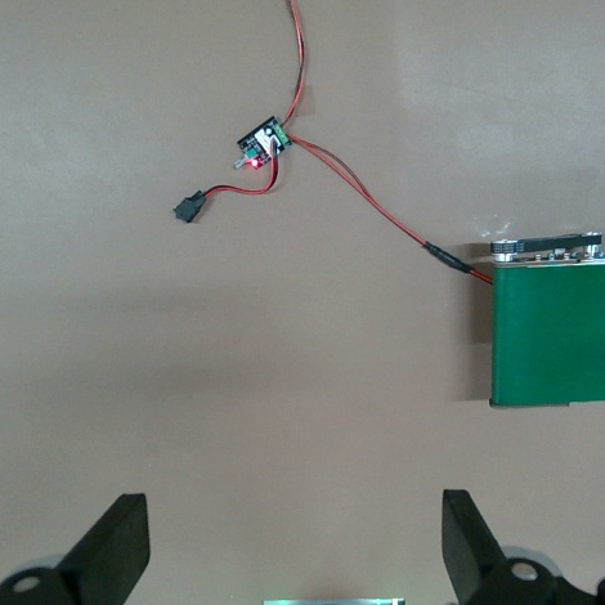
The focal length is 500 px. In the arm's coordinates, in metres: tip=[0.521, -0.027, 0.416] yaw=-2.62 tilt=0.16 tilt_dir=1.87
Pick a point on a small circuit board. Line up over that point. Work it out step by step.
Small circuit board: at (267, 140)
Where the gripper would land: (334, 278)
Error right in the image: about -0.070 m
Error up in the image: about 0.151 m
Image right, in the arm's axes = (cos(yaw), sin(yaw)) = (cos(-2.62), sin(-2.62)) = (-0.867, -0.498)
Image up, in the arm's axes = (-sin(yaw), cos(yaw)) = (0.498, -0.867)
Move = error right * image right + error up * image up = -0.070 * (-0.867, -0.498) + 0.151 * (0.498, -0.867) = (0.136, -0.096) m
New position = tip + move = (0.521, -0.027) + (0.136, -0.096) = (0.657, -0.123) m
Distance to move = sqrt(0.136^2 + (-0.096)^2) = 0.166 m
Lined up to begin with (within 0.02 m)? 0.166 >= 0.02, so no
